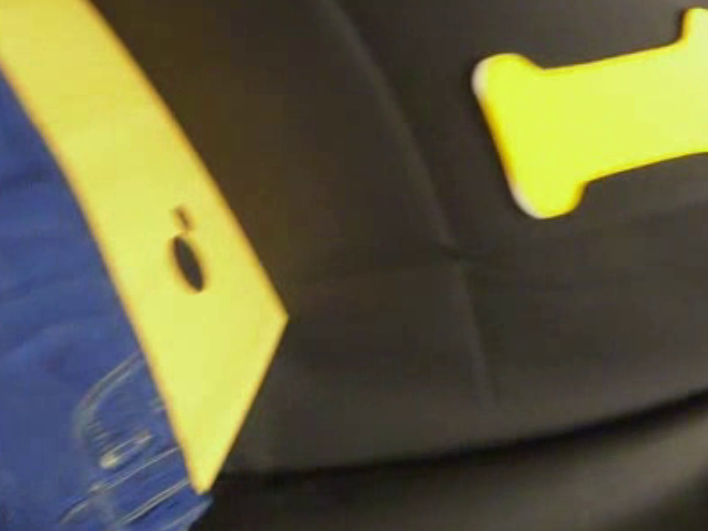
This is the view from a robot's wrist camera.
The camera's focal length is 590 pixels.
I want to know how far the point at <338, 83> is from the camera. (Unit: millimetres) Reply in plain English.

The point at <338, 83> appears at a camera distance of 458 mm.

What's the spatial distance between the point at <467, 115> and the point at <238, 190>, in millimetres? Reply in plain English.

A straight line from the point at <467, 115> to the point at <238, 190> would be 231 mm long.

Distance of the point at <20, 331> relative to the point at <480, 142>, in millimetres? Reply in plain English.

The estimated distance from the point at <20, 331> to the point at <480, 142> is 393 mm.

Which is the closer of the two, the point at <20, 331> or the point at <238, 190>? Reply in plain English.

Between the point at <238, 190> and the point at <20, 331>, the nearer to the camera turns out to be the point at <20, 331>.

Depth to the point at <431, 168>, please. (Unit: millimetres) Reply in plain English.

From the viewpoint of this photo, the point at <431, 168> is 491 mm away.

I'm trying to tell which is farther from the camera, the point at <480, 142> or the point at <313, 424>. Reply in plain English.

Of the point at <480, 142> and the point at <313, 424>, the one farther from the camera is the point at <313, 424>.

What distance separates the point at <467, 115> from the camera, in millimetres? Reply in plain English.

Looking through the camera, the point at <467, 115> is about 459 mm away.

